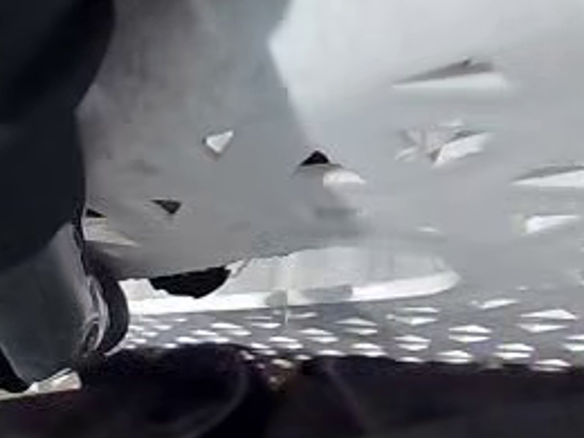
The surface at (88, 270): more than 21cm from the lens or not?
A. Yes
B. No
B
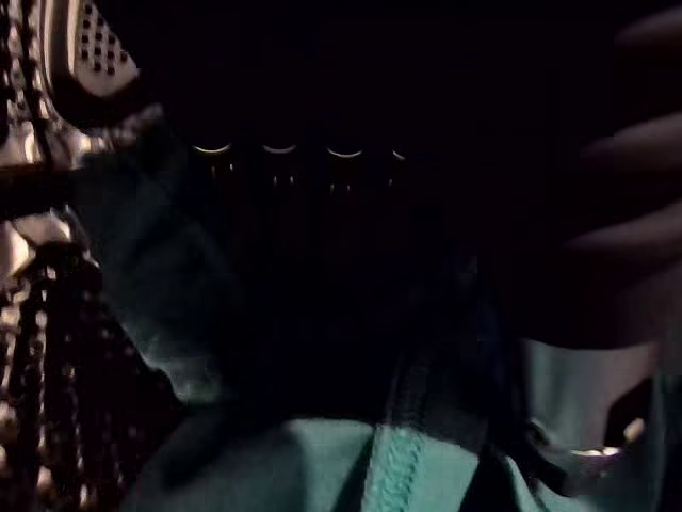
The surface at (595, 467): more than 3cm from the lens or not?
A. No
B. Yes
B
